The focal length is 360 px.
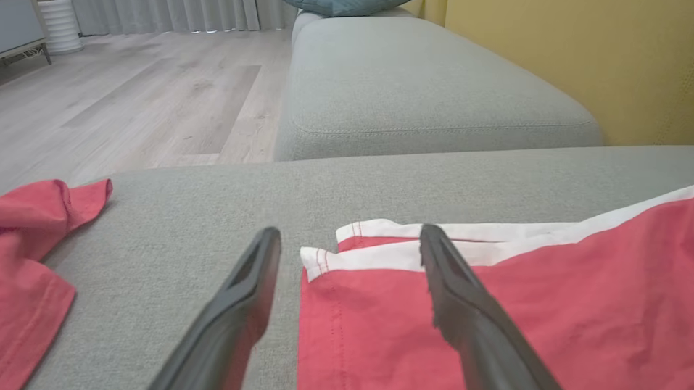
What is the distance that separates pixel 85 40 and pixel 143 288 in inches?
152.46

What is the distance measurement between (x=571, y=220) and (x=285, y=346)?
23.5 cm

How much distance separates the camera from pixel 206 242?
269 mm

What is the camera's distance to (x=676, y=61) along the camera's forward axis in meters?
0.512

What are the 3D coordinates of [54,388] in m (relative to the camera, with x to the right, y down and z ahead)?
(-0.153, 0.102, 0.175)

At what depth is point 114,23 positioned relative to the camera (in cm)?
329.7

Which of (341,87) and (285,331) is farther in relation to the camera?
(341,87)

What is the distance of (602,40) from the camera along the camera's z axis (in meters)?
0.642

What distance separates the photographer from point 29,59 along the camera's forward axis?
98.43 inches

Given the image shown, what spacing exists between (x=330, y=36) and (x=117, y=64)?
2000 mm

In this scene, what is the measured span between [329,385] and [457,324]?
109mm

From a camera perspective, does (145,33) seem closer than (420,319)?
No

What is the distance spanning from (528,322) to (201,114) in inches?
63.19

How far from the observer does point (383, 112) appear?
577 mm

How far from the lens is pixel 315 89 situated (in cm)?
66.4

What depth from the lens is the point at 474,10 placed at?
1179 mm

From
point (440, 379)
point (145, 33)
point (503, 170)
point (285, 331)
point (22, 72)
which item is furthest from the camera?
point (145, 33)

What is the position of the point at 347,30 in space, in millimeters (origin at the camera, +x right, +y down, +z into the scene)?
(2, -525, 1143)

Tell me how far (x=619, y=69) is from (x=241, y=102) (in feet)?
4.821

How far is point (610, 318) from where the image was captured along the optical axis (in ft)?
0.537

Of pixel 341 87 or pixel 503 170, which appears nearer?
pixel 503 170

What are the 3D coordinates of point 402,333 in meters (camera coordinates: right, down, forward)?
(0.028, 0.070, 0.176)

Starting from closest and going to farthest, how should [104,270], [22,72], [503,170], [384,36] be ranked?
[104,270], [503,170], [384,36], [22,72]
